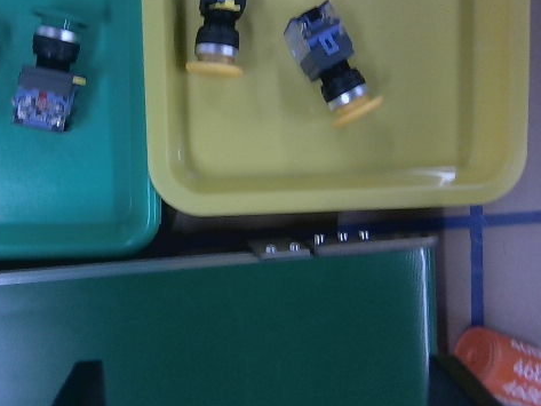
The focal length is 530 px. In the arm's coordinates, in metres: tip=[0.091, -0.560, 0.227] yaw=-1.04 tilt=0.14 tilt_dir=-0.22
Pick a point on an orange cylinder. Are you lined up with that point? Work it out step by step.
Orange cylinder: at (526, 377)
Spot straight below the gripper: (219, 273)
Gap right in the image ≈ 0.218 m
Gap up in the image ≈ -0.091 m
Image right, in the arm's axes = (cos(yaw), sin(yaw)) = (cos(-1.04), sin(-1.04)) = (0.506, -0.862)
Image up, in the arm's axes = (-sin(yaw), cos(yaw)) = (0.862, 0.506)
Move = gap right * image right + gap up * image up = 0.218 * (0.506, -0.862) + (-0.091) * (0.862, 0.506) = (0.032, -0.234) m
Target = tip + move = (0.091, -0.560) + (0.032, -0.234) = (0.123, -0.794) m
Distance to move = sqrt(0.032^2 + (-0.234)^2) = 0.236 m
Lined up (within 0.02 m)? 0.236 >= 0.02, so no
